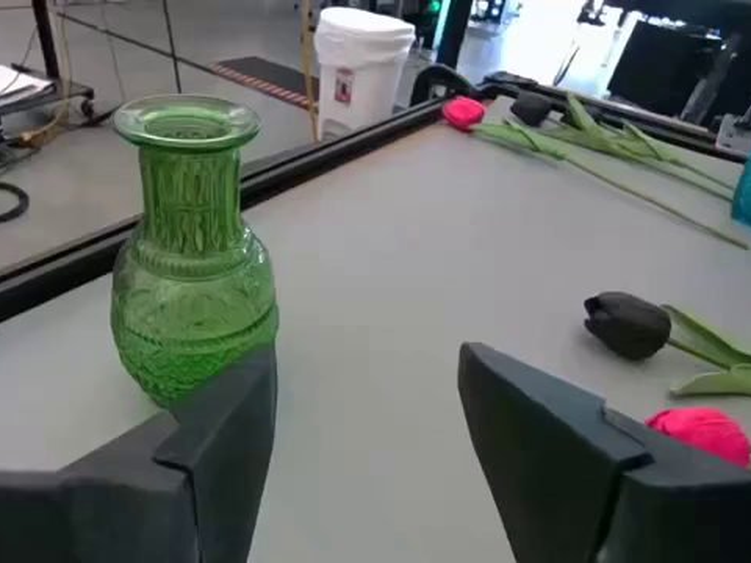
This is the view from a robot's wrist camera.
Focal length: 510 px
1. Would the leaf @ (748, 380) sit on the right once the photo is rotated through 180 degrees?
no
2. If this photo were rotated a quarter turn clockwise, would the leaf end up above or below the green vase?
below
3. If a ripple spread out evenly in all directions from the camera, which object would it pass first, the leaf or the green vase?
the green vase
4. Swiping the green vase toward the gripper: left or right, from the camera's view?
right
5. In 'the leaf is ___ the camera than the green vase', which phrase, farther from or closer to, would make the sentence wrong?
closer to
